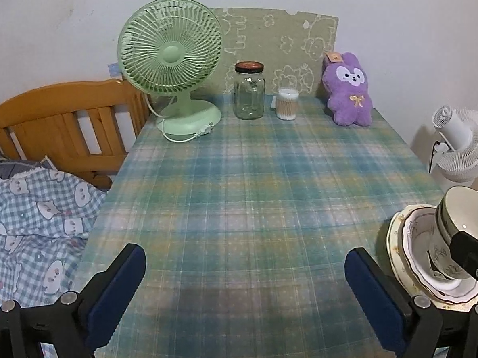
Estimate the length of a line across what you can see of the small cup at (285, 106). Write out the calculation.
Physical size ≈ 8.5 cm
Edge pixels: (284, 120), (288, 88)
Size in pixels = √((288 - 284)² + (120 - 88)²) = 32 px
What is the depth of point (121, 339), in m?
0.230
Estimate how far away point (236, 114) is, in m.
0.641
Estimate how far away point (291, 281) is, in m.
0.306
